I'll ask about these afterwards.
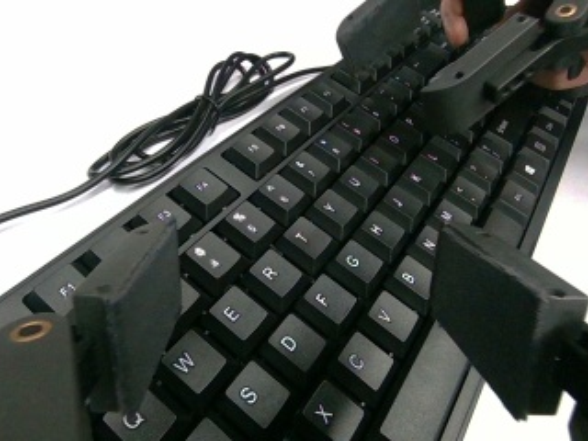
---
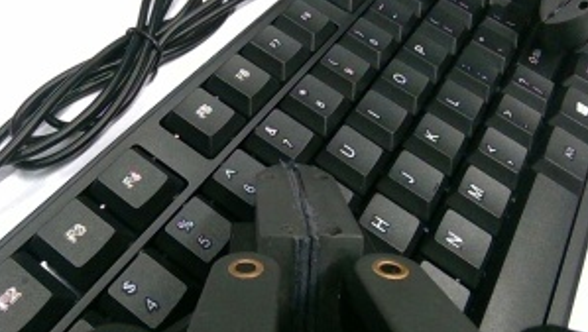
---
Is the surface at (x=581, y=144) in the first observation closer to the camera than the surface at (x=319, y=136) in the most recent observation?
nope

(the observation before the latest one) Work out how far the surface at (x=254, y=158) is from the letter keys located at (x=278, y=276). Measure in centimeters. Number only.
5.2

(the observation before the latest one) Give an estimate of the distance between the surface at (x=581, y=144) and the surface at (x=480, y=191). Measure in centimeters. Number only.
12.3

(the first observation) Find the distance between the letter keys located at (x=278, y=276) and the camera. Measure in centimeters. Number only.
13.1

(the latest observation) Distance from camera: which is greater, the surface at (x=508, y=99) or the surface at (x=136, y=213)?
surface at (x=508, y=99)

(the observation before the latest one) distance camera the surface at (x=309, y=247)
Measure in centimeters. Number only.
14.0

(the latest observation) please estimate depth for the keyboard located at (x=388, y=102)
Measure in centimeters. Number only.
14.1

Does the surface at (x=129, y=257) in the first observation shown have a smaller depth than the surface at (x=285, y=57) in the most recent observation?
yep

